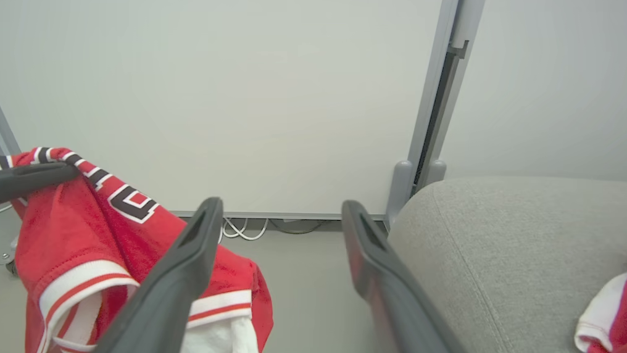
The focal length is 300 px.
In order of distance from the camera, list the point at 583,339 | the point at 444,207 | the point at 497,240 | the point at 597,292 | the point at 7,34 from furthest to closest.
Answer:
the point at 7,34, the point at 444,207, the point at 497,240, the point at 597,292, the point at 583,339

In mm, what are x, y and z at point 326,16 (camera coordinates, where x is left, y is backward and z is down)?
(-22, -569, -293)

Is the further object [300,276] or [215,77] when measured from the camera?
[300,276]

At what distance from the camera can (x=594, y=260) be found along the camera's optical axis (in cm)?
29.7

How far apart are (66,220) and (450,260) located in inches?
13.83

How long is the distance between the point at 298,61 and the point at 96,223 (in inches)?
20.66

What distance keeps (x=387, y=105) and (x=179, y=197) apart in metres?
0.553

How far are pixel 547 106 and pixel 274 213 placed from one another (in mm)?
657

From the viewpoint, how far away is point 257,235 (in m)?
0.829

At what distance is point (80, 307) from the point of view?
0.444 ft

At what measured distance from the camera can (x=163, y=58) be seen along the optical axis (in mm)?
589

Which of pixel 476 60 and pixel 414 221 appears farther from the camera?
pixel 476 60

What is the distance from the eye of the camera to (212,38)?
1.890 feet

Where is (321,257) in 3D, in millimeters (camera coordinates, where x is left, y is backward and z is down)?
(-19, -781, 210)

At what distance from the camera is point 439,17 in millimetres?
580

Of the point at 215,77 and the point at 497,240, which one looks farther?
the point at 215,77

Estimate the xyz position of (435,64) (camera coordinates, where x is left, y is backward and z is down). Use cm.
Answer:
(-23.9, -62.3, -22.0)

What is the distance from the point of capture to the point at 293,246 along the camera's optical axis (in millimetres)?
807

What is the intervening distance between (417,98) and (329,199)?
308mm

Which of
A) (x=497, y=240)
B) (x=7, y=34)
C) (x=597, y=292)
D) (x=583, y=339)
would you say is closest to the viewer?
(x=583, y=339)

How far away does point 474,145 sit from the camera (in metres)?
0.716

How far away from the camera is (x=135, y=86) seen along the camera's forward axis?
613 mm

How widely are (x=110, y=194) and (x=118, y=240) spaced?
0.028 m
